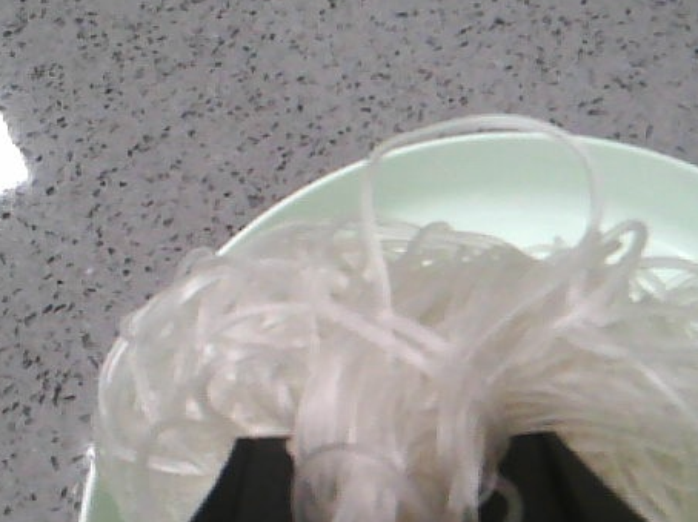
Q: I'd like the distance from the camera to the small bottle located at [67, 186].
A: no small bottle visible
Q: Measured from the camera, is the spot at [634, 266] farther than the spot at [684, 496]? Reply YES or NO.
A: YES
Q: Is the tape measure located at [541, 345] nearer to the camera than the spot at [400, 490], or the other way round?
A: not in frame
Q: Point to the plate, then give the depth in millimeters.
A: [508, 189], 196 mm
